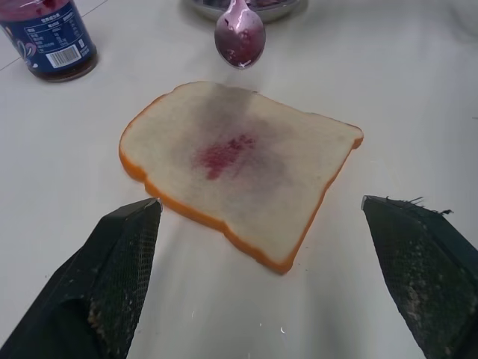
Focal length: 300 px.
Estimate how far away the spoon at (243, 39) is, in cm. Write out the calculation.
Real span ≈ 2.8 cm
Opposite edges: (221, 15), (259, 57)
Span in pixels = √((259 − 221)² + (57 − 15)²) = 57 px
Depth = focal length × real span ÷ span in pixels = 300 × 2.8 ÷ 57 = 14.7 cm
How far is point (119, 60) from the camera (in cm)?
26.6
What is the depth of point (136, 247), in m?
0.078
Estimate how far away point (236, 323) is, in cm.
13.5
